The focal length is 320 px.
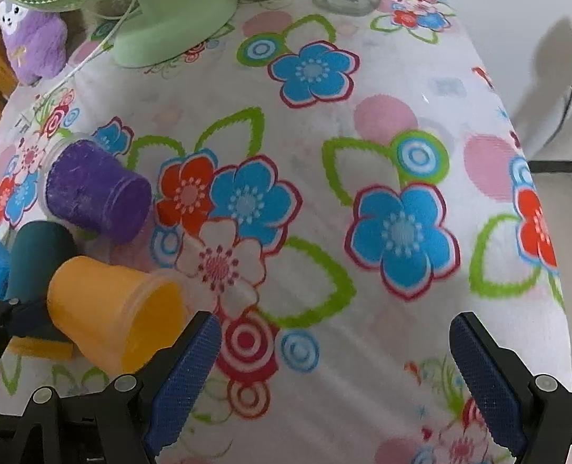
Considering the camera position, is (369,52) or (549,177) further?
(549,177)

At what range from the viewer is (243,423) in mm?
187

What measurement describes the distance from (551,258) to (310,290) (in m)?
0.19

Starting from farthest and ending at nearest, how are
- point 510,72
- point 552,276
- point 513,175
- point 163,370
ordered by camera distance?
point 510,72, point 513,175, point 552,276, point 163,370

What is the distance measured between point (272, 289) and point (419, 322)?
9.9cm

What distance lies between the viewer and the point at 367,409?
0.587 feet

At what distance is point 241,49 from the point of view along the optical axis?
302 mm

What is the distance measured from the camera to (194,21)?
12.39 inches

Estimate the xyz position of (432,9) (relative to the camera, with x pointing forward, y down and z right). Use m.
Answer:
(0.297, -0.276, 0.168)

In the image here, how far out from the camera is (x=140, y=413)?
6.8 cm

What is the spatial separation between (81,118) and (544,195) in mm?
1311

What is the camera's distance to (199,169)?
0.26m

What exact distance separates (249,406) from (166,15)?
42.1cm

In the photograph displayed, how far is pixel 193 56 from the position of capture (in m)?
0.31

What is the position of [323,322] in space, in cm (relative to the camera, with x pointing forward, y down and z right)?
(20.2, 5.9, 2.3)

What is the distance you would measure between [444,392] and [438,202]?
13.5 centimetres

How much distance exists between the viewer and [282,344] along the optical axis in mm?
201

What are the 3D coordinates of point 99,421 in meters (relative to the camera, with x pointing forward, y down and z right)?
(0.060, 0.046, -0.048)

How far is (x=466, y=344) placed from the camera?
0.09 m

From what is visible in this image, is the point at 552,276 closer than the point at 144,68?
Yes

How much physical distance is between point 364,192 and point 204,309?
14.0 centimetres

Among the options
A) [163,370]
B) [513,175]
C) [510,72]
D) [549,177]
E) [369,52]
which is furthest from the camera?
[549,177]
